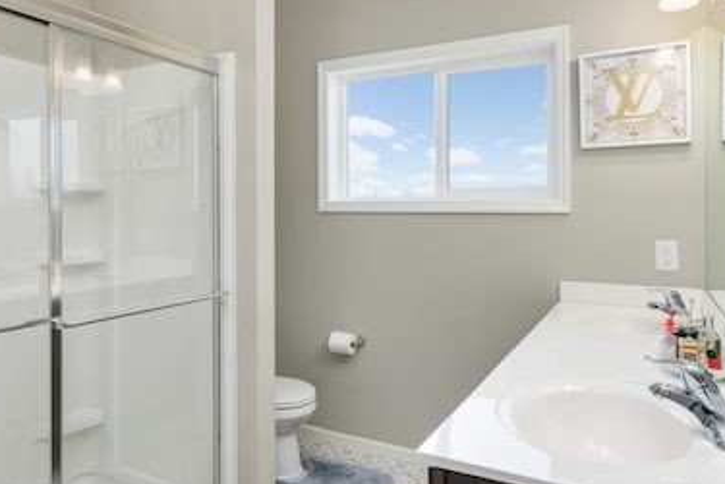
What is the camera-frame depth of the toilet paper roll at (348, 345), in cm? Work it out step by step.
Edge pixels: (327, 339), (365, 344)
Physical span parallel to the image plane ≈ 18.2 cm
Apparent span = √((365 - 327)² + (344 - 339)²) = 38 px
Focal length ≈ 580 px
Distance = focal length × physical span / apparent span = 580 × 18.2 / 38 = 277.8 cm
